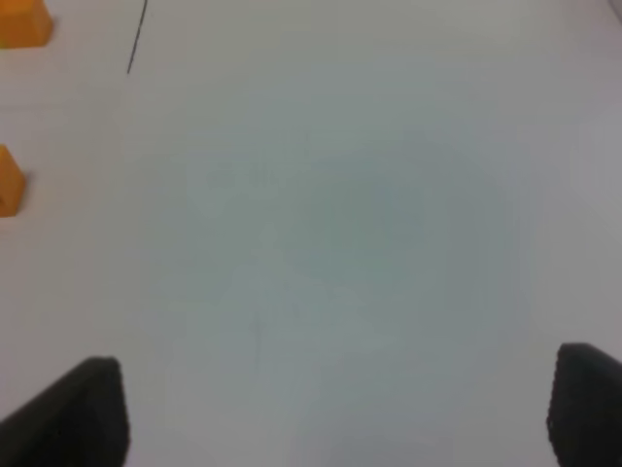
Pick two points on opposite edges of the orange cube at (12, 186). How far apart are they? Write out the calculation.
Physical size: about 4.4 cm
Edges: (12, 159), (12, 215)
Apparent size = 215 - 159 = 56 px
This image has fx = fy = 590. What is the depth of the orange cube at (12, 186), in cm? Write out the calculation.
Depth = focal length * physical size / apparent size = 590 * 4.4 / 56 = 46.4 cm
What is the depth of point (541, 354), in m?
0.381
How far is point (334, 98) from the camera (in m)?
0.538
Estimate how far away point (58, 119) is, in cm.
51.8
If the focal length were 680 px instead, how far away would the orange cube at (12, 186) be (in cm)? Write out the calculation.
Depth = focal length * physical size / apparent size = 680 * 4.4 / 56 = 53.4 cm
